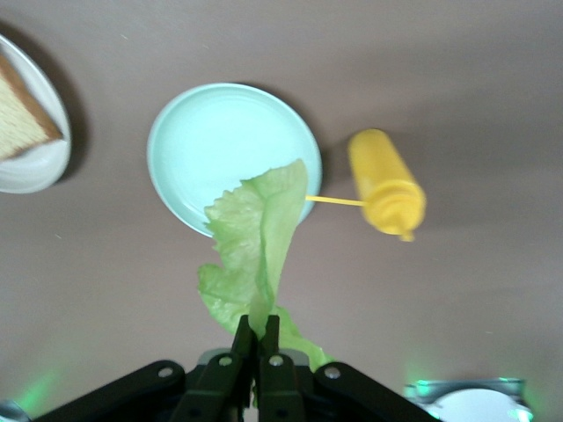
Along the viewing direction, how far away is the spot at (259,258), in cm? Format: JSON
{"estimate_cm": 15.5}
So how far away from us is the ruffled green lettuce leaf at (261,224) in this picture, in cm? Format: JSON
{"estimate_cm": 15.3}
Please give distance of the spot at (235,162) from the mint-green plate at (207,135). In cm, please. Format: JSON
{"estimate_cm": 4.4}
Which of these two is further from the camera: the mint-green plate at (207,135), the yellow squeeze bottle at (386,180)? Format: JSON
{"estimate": "mint-green plate"}
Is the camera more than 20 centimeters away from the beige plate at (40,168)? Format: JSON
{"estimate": true}
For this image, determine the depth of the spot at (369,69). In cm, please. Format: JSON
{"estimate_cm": 34.7}
